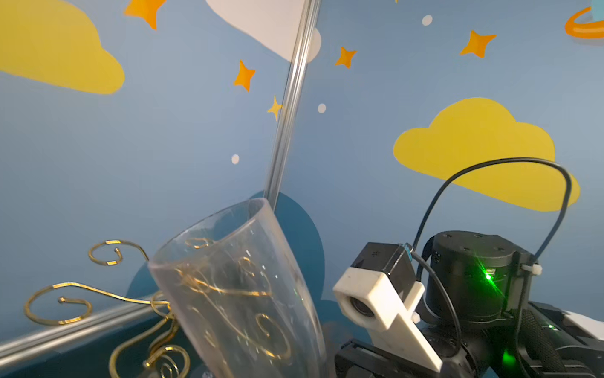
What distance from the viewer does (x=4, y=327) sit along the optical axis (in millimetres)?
467

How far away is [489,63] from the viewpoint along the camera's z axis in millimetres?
605

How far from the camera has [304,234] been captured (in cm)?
85.7

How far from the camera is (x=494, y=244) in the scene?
0.838 feet

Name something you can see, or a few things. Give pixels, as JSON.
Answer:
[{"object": "wine glass", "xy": [249, 329]}]

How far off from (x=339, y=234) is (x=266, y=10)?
0.551 m

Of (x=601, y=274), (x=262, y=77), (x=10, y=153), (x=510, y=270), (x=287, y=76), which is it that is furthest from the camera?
(x=287, y=76)

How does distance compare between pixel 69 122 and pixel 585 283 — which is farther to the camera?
pixel 585 283

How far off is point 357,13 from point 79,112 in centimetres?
63.6

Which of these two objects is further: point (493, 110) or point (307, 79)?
point (307, 79)

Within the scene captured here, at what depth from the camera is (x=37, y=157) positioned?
17.23 inches

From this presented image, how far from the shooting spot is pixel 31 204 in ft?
1.475

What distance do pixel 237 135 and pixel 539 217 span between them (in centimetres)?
68.3

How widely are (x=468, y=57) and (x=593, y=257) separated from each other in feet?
1.412

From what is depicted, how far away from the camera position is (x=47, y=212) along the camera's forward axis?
470 millimetres

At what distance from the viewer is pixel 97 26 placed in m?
0.448

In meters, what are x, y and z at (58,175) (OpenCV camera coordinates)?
(-0.400, -0.020, 0.466)

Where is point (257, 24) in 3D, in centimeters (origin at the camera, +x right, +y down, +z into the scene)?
(-10.3, -34.7, 67.8)
